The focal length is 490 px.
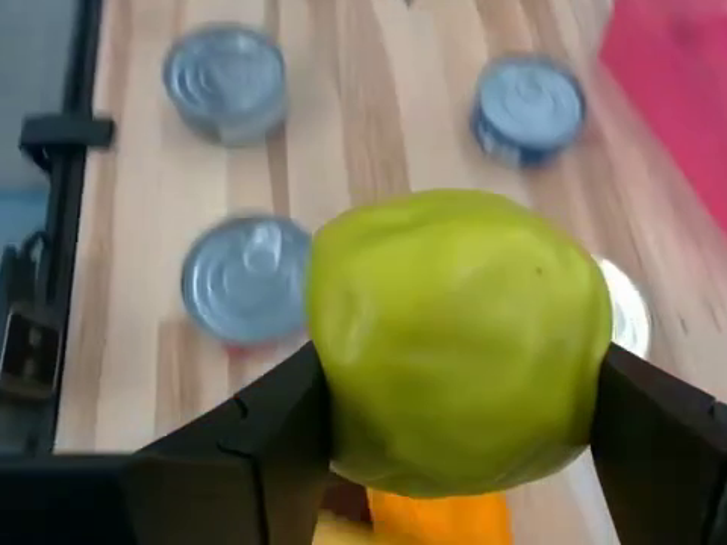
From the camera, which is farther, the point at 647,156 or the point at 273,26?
the point at 273,26

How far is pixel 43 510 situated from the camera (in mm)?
39

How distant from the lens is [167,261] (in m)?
0.339

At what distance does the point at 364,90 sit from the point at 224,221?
0.156 meters

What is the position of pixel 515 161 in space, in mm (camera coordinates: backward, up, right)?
(-367, 85, 116)

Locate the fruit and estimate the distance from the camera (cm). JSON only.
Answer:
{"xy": [455, 361], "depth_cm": 7.9}

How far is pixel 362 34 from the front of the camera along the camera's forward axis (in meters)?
0.424

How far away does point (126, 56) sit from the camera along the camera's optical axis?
40.5 cm

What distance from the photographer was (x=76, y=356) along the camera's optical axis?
31.2 cm

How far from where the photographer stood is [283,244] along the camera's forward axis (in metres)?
0.314

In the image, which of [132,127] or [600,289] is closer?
[600,289]

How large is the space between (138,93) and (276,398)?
38.6 cm

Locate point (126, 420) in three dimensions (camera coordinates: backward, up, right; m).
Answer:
(-0.299, -0.086, -0.137)

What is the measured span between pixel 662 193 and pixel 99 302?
414mm

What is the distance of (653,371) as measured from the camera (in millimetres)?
81

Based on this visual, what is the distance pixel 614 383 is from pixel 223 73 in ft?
1.166

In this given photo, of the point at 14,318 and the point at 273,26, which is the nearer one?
the point at 14,318

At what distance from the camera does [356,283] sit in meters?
0.084
